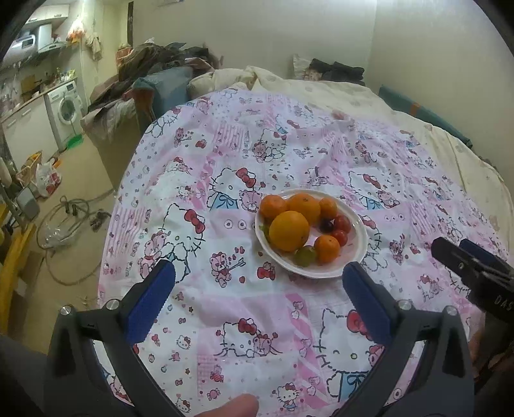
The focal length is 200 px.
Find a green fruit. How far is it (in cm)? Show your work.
Pixel: (304, 256)
Opposite edges: (293, 261), (315, 253)
Apparent span = √((315 - 293)² + (261 - 253)²) = 23 px
Actual span ≈ 3.4 cm
Depth = focal length · actual span / apparent span = 200 · 3.4 / 23 = 29.6 cm
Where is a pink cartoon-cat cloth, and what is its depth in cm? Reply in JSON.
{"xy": [225, 308], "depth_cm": 22.4}
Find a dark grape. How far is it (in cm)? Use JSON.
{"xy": [327, 226], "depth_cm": 34.4}
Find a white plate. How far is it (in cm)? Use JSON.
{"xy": [323, 275], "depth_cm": 25.3}
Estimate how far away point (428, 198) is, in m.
0.42
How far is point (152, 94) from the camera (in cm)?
36.7
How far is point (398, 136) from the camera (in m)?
0.69
